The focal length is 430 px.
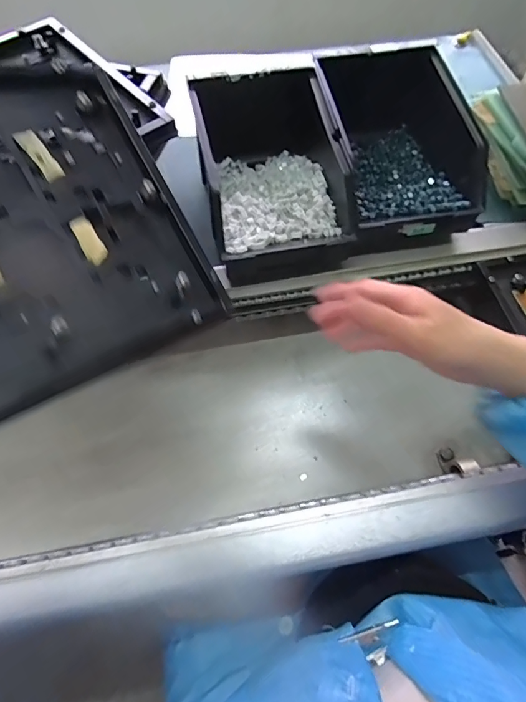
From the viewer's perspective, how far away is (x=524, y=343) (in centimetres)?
31.4

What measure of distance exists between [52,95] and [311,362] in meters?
0.399

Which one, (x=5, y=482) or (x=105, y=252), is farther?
(x=5, y=482)

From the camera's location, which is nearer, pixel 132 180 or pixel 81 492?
pixel 132 180

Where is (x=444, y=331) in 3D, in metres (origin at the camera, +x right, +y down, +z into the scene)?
(0.136, -0.015, 0.322)

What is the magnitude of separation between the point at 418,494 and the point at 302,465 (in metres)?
0.161

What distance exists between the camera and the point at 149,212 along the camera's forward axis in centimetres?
34.6

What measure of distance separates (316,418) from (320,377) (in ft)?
0.190

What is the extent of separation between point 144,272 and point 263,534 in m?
0.239

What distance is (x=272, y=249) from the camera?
0.461 metres

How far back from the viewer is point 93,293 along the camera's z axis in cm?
30.6

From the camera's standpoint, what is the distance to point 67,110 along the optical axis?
33.4cm

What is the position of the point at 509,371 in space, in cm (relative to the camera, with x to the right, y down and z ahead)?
(17.9, 1.5, 31.1)

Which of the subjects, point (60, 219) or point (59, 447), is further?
point (59, 447)

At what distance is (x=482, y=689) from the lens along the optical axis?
0.773ft

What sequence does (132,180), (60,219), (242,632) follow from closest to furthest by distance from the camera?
(60,219), (132,180), (242,632)

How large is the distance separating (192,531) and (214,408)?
0.623ft

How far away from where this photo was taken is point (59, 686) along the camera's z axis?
89.0 centimetres

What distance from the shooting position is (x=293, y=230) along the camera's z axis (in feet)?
1.655

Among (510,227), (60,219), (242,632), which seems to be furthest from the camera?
(510,227)

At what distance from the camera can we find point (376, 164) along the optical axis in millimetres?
575

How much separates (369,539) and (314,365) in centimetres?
25.9

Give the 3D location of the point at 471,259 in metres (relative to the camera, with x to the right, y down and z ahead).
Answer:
(0.256, -0.112, 0.527)
